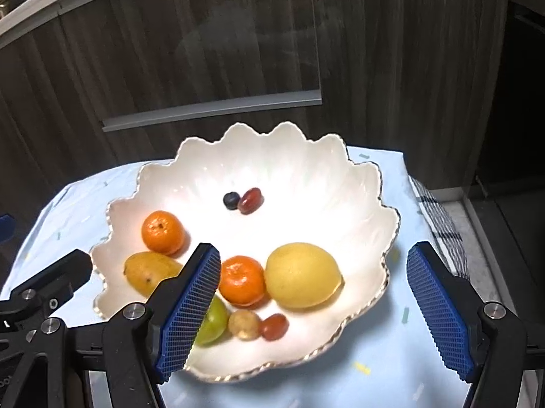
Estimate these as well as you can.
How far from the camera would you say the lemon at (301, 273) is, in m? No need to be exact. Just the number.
0.23
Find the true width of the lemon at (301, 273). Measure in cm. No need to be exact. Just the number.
6
